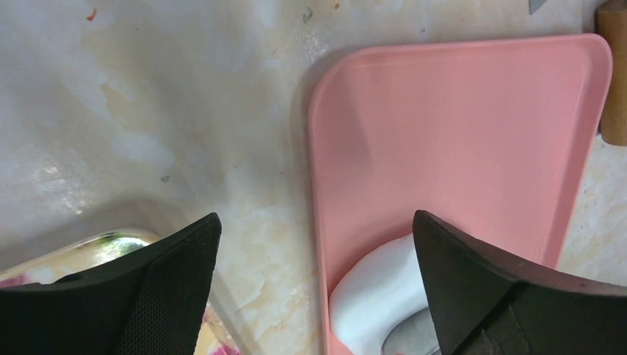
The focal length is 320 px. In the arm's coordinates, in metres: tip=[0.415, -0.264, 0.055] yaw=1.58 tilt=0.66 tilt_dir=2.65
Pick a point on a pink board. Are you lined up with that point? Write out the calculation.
Pink board: pixel (453, 123)
Where the gripper would land if it went straight down: (298, 195)
Offset right in the picture ≈ 0.100 m
Offset up in the picture ≈ 0.036 m
Picture right, in the arm's axes = (cos(yaw), sin(yaw)) = (cos(1.58), sin(1.58)) = (-0.009, 1.000)
Picture up, in the arm's axes = (-sin(yaw), cos(yaw)) = (-1.000, -0.009)
Move = offset right × picture right + offset up × picture up = 0.100 × (-0.009, 1.000) + 0.036 × (-1.000, -0.009) = (-0.037, 0.100) m
Goal = tip + move = (0.415, -0.264) + (-0.037, 0.100) = (0.378, -0.164) m
Distance to move = √((-0.037)² + 0.100²) = 0.107 m
Lined up (within 0.02 m)? 0.107 ≥ 0.02, so no
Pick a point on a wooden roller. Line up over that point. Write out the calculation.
Wooden roller: pixel (610, 22)
Where the gripper would land if it went straight down: (298, 195)
Offset right in the picture ≈ 0.208 m
Offset up in the picture ≈ 0.098 m
Picture right, in the arm's axes = (cos(yaw), sin(yaw)) = (cos(1.58), sin(1.58)) = (-0.009, 1.000)
Picture up, in the arm's axes = (-sin(yaw), cos(yaw)) = (-1.000, -0.009)
Move = offset right × picture right + offset up × picture up = 0.208 × (-0.009, 1.000) + 0.098 × (-1.000, -0.009) = (-0.100, 0.207) m
Goal = tip + move = (0.415, -0.264) + (-0.100, 0.207) = (0.315, -0.057) m
Distance to move = √((-0.100)² + 0.207²) = 0.230 m
Already lined up (within 0.02 m)? 0.230 ≥ 0.02, so no
